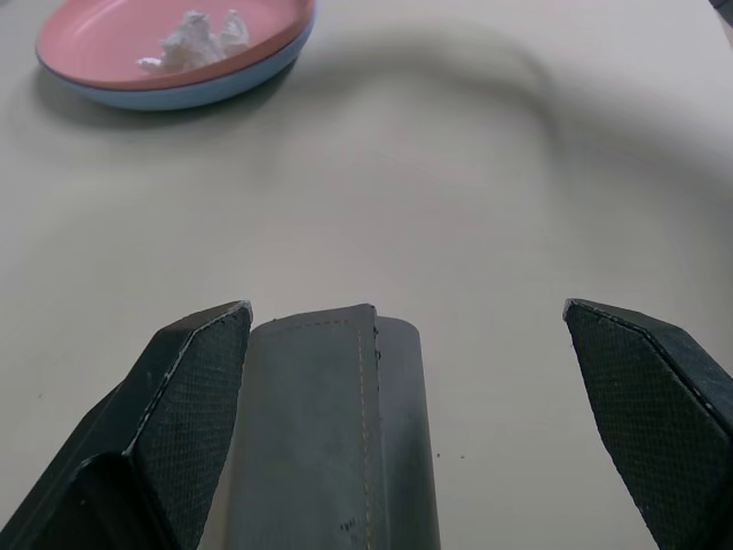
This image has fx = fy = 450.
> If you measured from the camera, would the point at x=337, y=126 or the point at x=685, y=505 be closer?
The point at x=685, y=505.
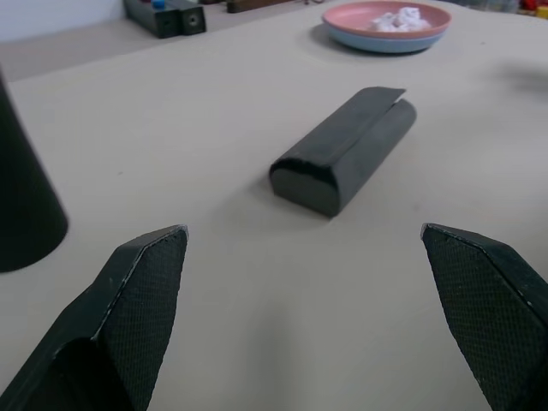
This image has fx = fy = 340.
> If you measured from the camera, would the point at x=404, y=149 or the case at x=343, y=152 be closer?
The case at x=343, y=152.
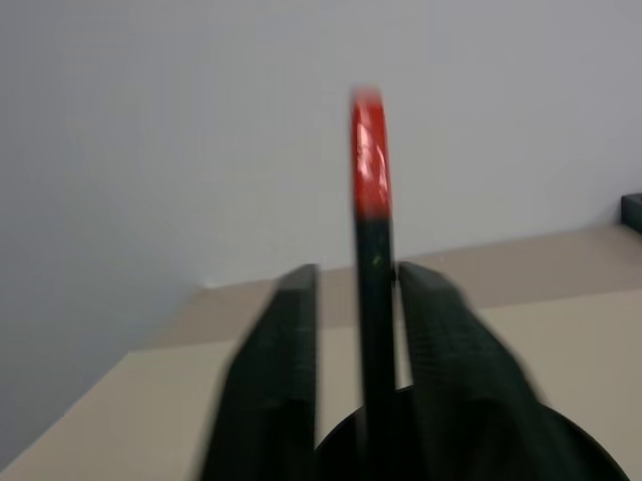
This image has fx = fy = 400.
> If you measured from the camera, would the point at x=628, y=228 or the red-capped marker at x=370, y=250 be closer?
The red-capped marker at x=370, y=250.
